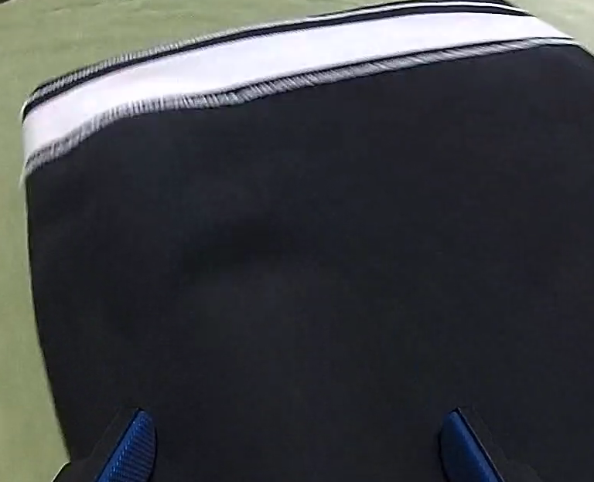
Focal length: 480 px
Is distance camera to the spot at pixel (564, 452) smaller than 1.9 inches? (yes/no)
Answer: no
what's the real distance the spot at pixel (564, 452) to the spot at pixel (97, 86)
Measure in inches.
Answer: 9.2
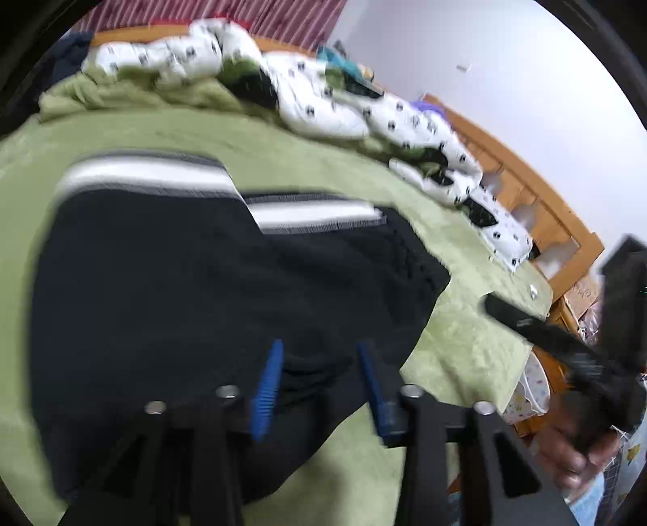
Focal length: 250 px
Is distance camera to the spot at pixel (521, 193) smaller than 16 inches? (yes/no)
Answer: no
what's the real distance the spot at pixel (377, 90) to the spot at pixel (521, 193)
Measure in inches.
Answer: 33.0
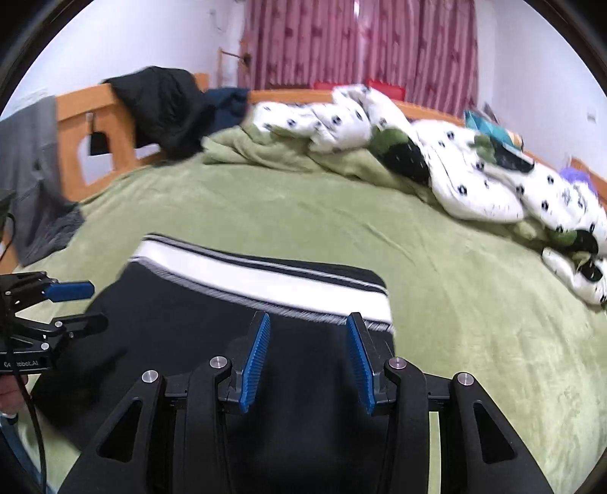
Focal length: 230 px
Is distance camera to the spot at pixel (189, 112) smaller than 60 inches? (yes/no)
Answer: yes
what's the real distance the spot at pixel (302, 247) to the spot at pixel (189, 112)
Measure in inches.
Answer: 30.3
